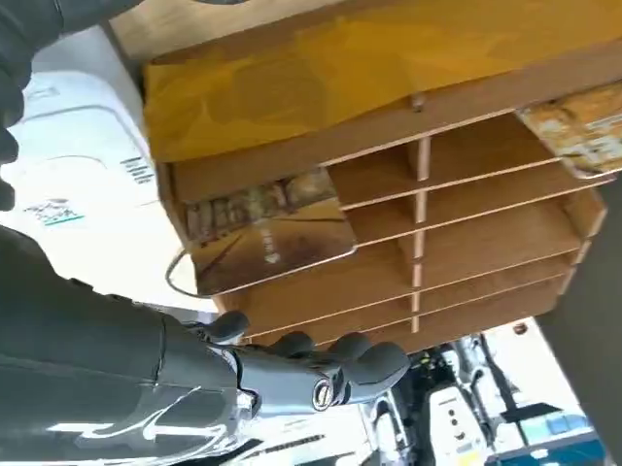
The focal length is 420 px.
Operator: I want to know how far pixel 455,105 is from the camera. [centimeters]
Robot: Roughly 15.9 cm
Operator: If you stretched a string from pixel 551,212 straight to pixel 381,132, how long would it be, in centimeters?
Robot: Roughly 14.4 cm
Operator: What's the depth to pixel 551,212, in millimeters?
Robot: Roughly 244 mm
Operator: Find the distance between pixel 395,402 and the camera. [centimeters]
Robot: Roughly 197.6 cm
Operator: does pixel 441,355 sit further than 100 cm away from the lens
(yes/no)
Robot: Yes
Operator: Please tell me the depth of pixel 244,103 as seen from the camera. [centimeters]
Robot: Roughly 16.4 cm
